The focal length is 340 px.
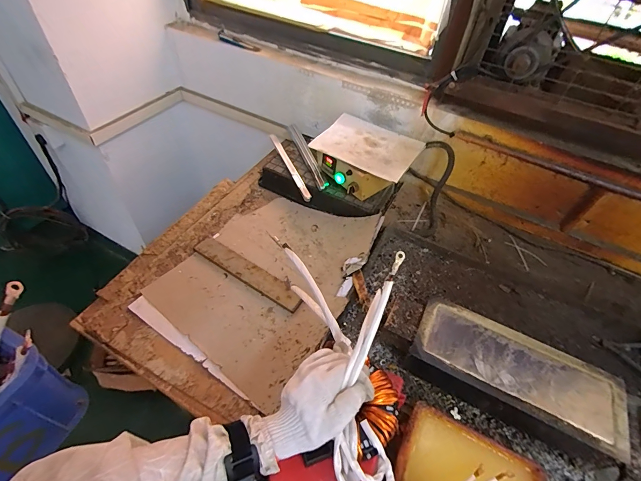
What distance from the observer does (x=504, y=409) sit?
56.2cm

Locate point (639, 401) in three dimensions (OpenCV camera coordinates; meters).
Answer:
(0.541, 0.274, 0.571)

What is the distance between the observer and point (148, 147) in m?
1.325

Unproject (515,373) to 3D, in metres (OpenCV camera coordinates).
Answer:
(0.335, 0.228, 0.578)

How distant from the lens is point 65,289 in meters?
1.682

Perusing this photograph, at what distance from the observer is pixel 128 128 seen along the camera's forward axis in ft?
3.903

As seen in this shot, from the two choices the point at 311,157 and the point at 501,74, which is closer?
the point at 501,74

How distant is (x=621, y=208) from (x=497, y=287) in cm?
36.2

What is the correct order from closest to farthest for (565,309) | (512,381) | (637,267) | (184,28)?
(512,381) → (565,309) → (637,267) → (184,28)

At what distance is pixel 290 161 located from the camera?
3.259ft

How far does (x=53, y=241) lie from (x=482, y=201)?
2011 millimetres

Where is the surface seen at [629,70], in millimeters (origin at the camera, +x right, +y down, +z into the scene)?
(622, -342, 677)

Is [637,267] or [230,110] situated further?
[230,110]

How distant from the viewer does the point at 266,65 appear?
3.512 ft

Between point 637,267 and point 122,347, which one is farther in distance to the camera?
point 637,267

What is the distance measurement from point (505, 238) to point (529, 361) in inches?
16.73

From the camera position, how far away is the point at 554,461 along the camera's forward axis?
1.851ft

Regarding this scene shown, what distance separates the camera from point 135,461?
1.022 ft

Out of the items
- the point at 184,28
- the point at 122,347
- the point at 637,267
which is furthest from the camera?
the point at 184,28

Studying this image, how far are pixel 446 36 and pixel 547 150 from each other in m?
0.373

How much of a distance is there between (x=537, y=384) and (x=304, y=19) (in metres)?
1.069

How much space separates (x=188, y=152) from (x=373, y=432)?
1.329m

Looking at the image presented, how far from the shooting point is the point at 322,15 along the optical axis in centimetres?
96.0
